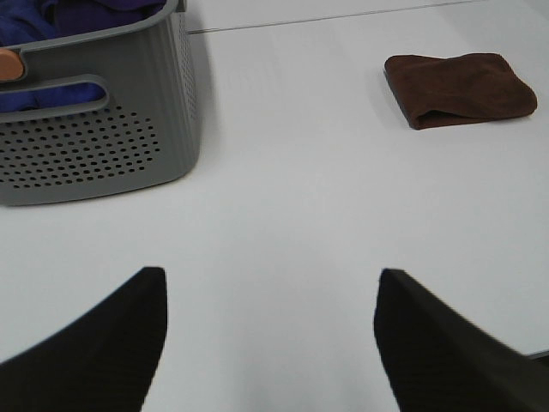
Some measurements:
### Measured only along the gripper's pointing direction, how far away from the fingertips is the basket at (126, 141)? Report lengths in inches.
11.5in

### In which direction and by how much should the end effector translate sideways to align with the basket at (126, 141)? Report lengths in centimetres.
left 13.5cm

